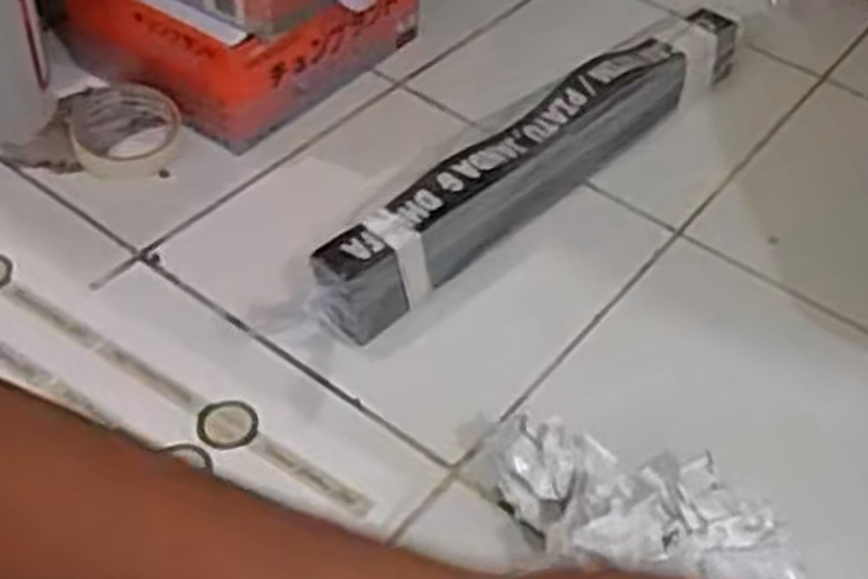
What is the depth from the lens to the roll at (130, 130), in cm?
91.1
